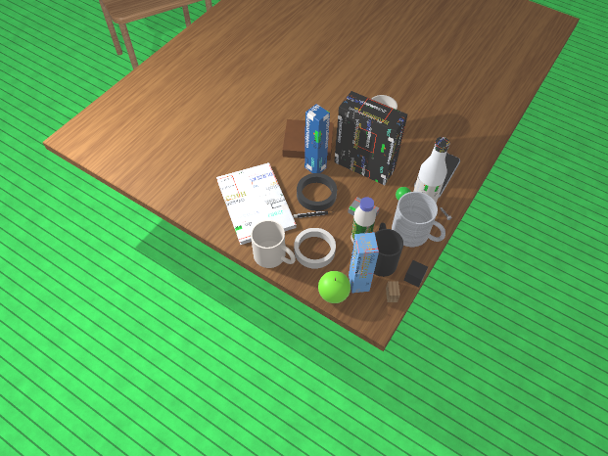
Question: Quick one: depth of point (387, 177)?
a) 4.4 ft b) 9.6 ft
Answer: a)

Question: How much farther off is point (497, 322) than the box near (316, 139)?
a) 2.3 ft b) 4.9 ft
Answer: a)

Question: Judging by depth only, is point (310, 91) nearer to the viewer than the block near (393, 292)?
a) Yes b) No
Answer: b)

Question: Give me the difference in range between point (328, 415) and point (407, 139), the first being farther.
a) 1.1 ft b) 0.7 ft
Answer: a)

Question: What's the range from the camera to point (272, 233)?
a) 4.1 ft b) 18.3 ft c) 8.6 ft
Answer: a)

